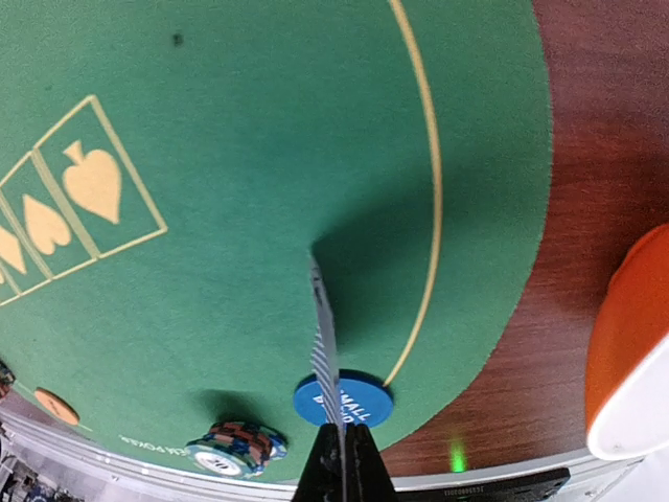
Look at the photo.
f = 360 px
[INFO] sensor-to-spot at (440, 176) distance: 3.9in
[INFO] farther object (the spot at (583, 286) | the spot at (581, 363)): the spot at (581, 363)
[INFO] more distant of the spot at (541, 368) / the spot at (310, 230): the spot at (541, 368)
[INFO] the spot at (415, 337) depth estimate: 5.3in
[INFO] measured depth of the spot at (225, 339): 5.7in
